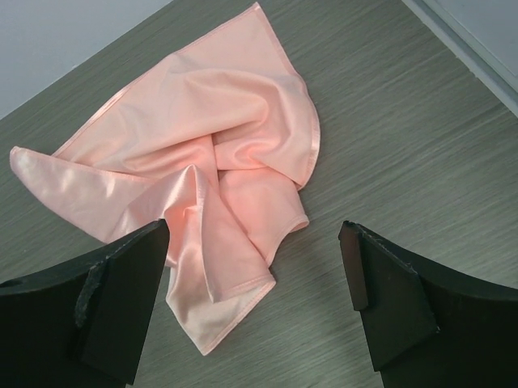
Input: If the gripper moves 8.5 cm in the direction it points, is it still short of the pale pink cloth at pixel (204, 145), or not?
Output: yep
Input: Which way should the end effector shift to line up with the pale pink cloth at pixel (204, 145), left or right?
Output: To bring the tool in line with the pale pink cloth at pixel (204, 145), nudge it left.
